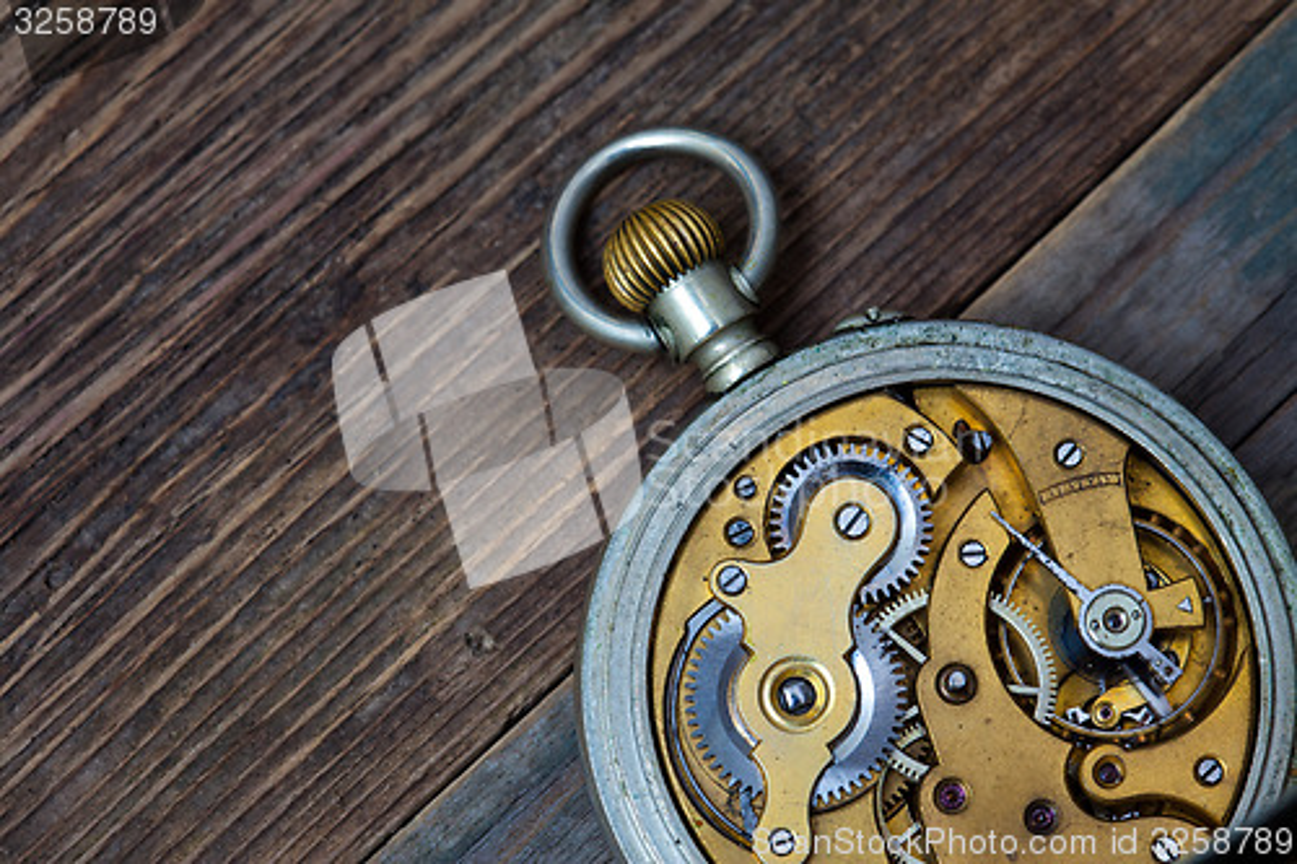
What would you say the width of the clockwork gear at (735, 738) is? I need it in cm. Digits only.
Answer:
1.5
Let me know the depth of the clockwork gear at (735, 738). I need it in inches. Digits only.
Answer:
5.8
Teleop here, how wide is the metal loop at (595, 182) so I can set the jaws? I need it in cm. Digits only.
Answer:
1.7
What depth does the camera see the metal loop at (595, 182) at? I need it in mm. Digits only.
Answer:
161
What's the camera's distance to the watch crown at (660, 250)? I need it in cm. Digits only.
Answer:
15.5
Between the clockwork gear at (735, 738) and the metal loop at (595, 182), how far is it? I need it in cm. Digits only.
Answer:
4.2
